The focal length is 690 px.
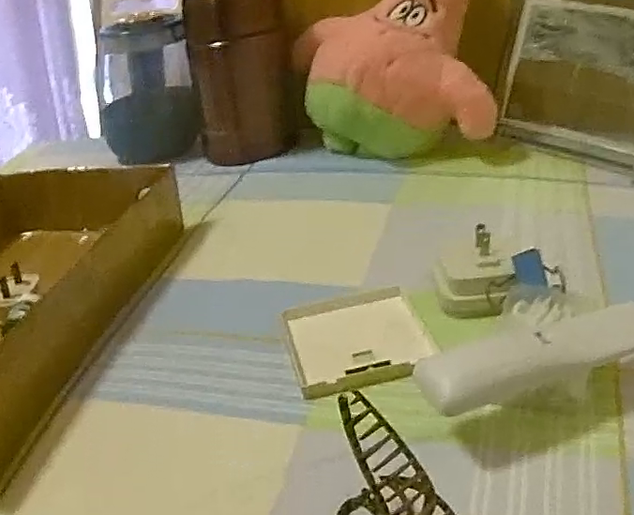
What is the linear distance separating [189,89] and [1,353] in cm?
47.2

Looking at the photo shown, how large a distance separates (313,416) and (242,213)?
11.55 inches

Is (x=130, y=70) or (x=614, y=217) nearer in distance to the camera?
(x=614, y=217)

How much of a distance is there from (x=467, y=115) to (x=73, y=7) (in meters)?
1.427

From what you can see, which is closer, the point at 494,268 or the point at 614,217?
the point at 494,268

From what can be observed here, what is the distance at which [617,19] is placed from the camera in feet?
1.989

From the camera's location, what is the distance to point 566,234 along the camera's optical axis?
53.3 centimetres

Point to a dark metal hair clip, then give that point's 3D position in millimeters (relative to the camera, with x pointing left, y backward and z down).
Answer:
(418,505), at (-45, -304, 113)

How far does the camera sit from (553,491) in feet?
0.998

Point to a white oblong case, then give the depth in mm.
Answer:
[540,356], 327 mm

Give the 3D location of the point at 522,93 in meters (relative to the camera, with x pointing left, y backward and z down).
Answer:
(-0.203, -0.690, -0.174)

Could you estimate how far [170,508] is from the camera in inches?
13.00

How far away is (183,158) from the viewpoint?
79.5 centimetres

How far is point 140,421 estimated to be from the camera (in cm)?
39.6

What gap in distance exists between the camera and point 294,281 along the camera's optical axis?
0.514 m

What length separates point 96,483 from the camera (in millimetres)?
354

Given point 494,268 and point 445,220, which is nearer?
point 494,268

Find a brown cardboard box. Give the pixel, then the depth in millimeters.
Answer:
(123,251), 517 millimeters

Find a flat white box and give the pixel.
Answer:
[354,345]

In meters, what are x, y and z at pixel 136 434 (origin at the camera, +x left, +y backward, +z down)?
(0.106, -0.385, 0.096)

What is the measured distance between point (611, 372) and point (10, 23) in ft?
6.184
